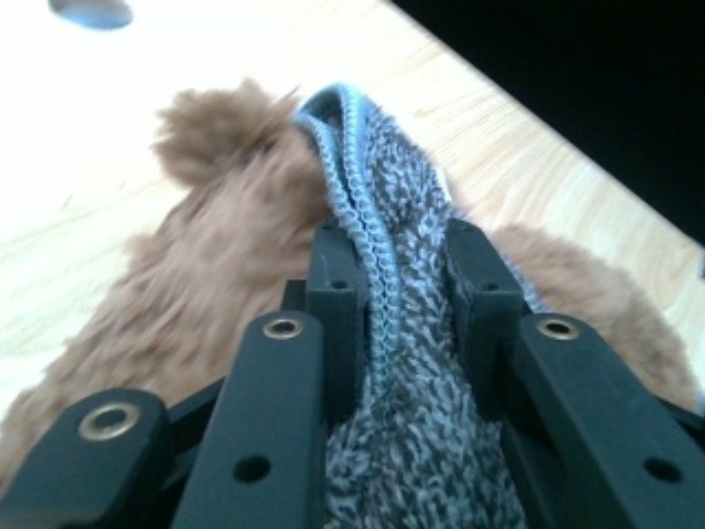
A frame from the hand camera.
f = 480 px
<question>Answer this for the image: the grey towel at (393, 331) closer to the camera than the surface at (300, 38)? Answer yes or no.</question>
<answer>Yes</answer>
